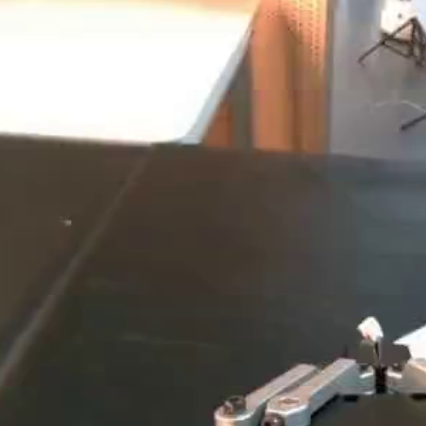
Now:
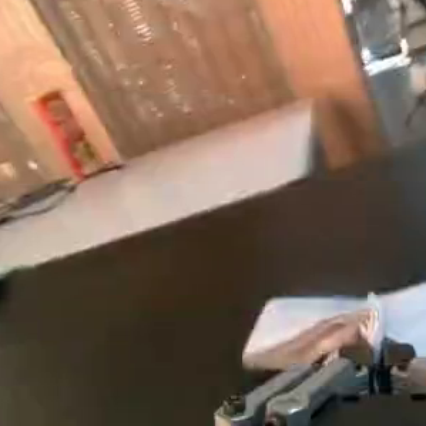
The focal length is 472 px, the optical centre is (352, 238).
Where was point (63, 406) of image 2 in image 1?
out of view
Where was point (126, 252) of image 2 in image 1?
out of view
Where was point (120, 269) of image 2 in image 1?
out of view
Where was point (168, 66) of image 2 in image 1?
out of view
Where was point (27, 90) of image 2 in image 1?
out of view
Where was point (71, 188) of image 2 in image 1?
out of view
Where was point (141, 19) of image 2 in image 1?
out of view
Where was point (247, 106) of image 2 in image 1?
out of view
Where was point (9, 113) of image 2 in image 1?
out of view
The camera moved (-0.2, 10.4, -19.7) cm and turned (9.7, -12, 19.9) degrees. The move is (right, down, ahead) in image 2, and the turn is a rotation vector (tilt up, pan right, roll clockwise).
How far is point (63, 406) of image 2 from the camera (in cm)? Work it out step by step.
Match in image 1: out of view, so can't triangulate
Depth ≈ 36.4 cm
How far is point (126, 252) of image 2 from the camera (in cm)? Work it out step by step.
Match in image 1: out of view, so can't triangulate
Depth ≈ 61.1 cm
